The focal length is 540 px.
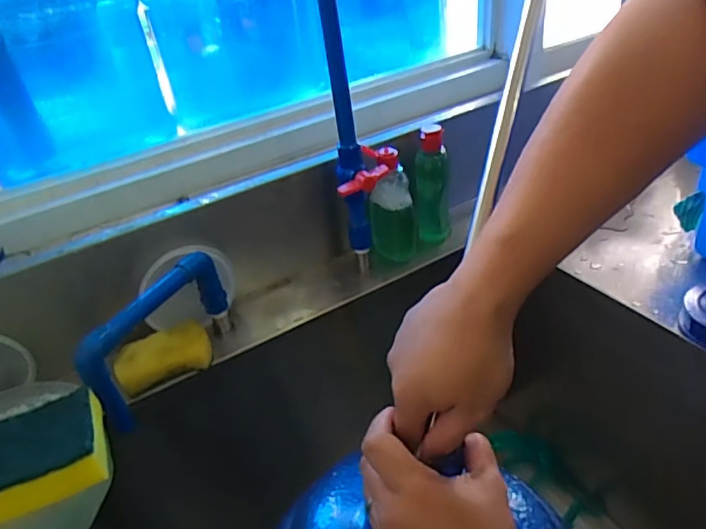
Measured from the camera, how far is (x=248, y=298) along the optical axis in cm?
69.8

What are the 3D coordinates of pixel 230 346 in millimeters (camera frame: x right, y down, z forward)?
(-147, 98, 643)

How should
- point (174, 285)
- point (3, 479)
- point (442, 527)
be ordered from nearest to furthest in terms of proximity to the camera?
point (442, 527) → point (3, 479) → point (174, 285)

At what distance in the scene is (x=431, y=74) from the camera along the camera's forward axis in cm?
84.5

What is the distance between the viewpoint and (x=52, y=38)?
0.75 meters

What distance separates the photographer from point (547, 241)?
12.39 inches

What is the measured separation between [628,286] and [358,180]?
0.35 m

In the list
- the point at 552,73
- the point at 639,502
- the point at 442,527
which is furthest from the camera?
the point at 552,73

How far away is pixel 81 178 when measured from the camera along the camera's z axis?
0.65 metres

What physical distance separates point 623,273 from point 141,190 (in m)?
0.60

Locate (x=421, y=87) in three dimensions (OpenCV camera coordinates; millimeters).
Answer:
(105, -271, 821)

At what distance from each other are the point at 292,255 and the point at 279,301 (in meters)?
0.07

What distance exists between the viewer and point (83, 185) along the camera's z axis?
2.123 ft

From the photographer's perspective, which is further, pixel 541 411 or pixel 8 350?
pixel 541 411

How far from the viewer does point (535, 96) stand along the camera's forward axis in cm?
81.7

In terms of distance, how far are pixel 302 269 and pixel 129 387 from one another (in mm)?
258

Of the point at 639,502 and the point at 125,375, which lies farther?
the point at 639,502

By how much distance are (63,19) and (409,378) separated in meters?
0.71

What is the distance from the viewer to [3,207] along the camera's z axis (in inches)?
23.70

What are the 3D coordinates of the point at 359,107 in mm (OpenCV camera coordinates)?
(10, -228, 781)

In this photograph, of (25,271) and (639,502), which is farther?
(639,502)

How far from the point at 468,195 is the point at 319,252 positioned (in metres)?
0.26

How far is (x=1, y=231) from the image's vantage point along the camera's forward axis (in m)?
0.59
